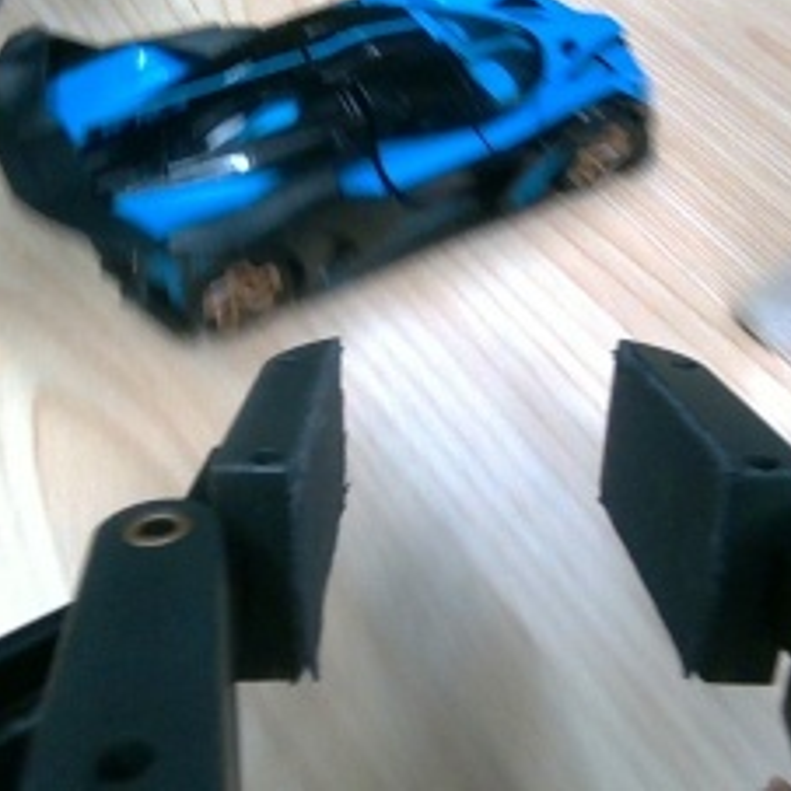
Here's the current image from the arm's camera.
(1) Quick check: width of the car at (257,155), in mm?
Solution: 60 mm
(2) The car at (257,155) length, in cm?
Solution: 13.8 cm
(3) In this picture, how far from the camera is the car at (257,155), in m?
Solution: 0.149 m
